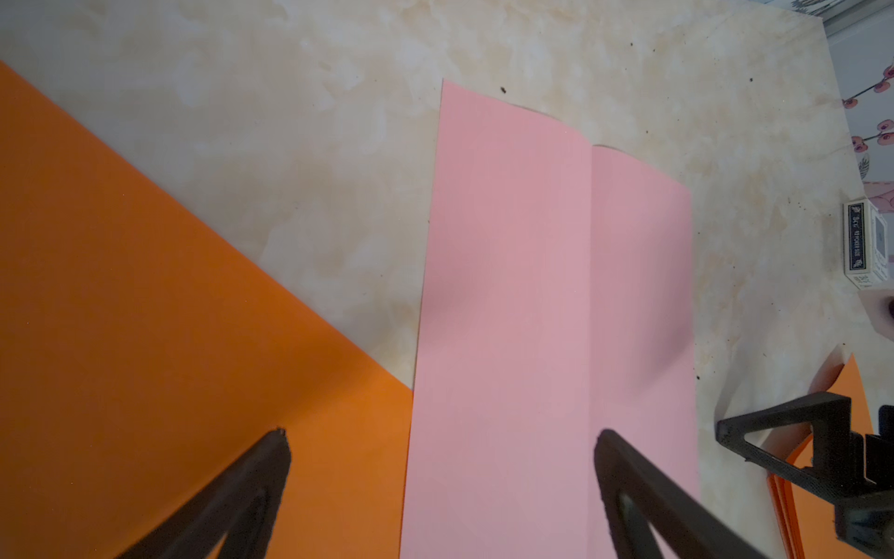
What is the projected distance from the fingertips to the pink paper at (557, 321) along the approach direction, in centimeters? 7.6
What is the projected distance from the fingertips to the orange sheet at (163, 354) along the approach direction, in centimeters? 1.4
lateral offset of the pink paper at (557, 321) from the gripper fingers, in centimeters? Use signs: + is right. +6.1
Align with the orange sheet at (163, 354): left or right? left
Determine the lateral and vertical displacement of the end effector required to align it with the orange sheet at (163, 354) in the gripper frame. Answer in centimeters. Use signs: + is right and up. -8.7, +2.3
